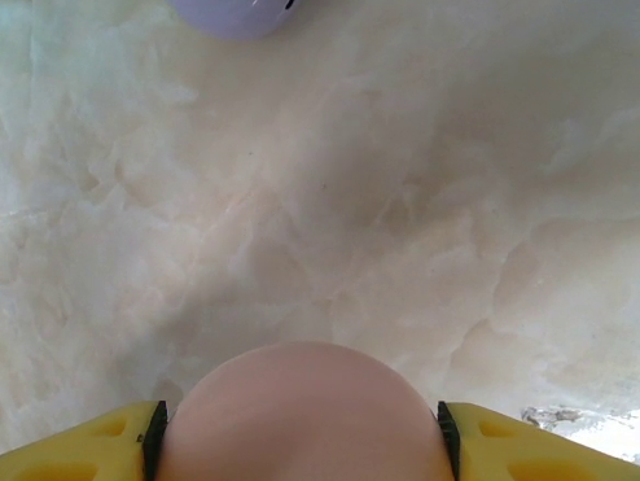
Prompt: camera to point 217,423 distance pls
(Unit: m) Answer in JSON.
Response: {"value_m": 0.075}

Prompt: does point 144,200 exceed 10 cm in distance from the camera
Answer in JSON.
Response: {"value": true}

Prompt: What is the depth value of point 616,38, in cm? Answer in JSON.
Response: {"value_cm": 10.7}

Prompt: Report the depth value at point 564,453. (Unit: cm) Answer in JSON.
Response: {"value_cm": 7.2}

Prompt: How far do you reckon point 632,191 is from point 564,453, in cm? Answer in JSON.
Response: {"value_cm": 6.7}

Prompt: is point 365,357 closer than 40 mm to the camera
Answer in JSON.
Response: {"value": false}

